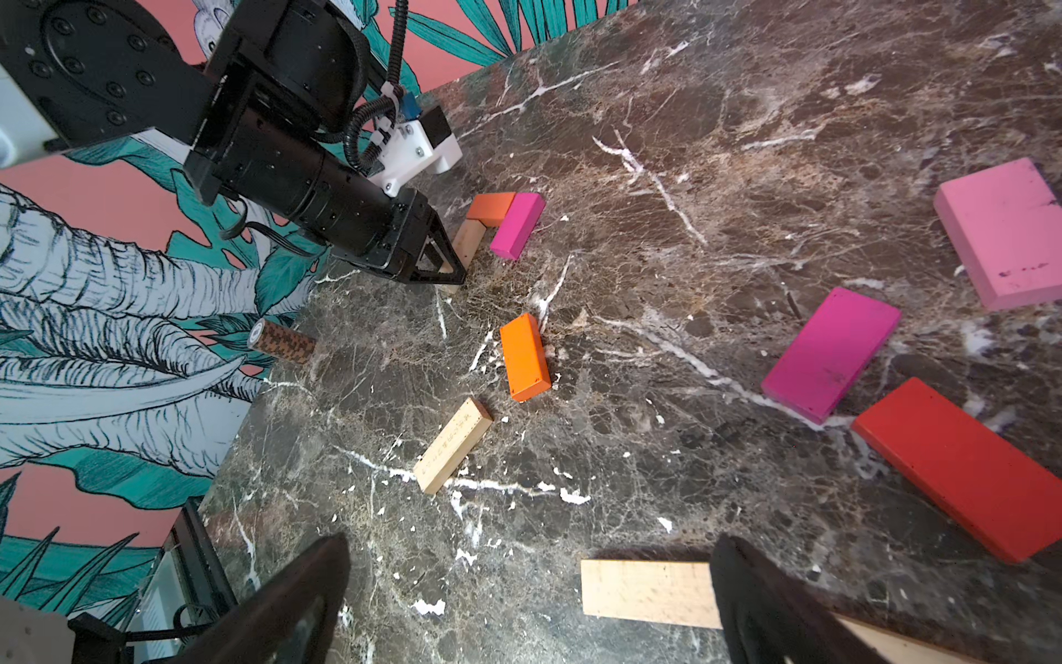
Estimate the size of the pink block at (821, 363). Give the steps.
Real size ≈ 6.3 cm
Edges: (789, 407), (871, 298)
Apparent size = √((871 - 789)² + (407 - 298)²) = 136 px
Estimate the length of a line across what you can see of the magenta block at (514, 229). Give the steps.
Real size ≈ 6.5 cm
Edges: (501, 257), (534, 192)
Apparent size = √((534 - 501)² + (257 - 192)²) = 73 px
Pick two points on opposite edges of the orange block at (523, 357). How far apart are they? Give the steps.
Real size ≈ 6.1 cm
Edges: (514, 319), (532, 396)
Apparent size = √((532 - 514)² + (396 - 319)²) = 79 px
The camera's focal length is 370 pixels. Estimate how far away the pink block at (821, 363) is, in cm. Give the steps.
Depth = focal length · real size / apparent size = 370 · 6.3 / 136 = 17.1 cm
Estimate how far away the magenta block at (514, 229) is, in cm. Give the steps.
Depth = focal length · real size / apparent size = 370 · 6.5 / 73 = 32.9 cm
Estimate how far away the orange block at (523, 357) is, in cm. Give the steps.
Depth = focal length · real size / apparent size = 370 · 6.1 / 79 = 28.6 cm
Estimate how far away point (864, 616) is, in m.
0.154
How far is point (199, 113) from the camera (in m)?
0.206
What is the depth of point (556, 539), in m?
0.237
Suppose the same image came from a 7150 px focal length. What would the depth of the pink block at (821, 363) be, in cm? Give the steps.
Depth = focal length · real size / apparent size = 7150 · 6.3 / 136 = 331.2 cm
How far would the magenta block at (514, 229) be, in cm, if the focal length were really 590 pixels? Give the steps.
Depth = focal length · real size / apparent size = 590 · 6.5 / 73 = 52.5 cm
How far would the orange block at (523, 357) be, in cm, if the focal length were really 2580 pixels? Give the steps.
Depth = focal length · real size / apparent size = 2580 · 6.1 / 79 = 199.2 cm
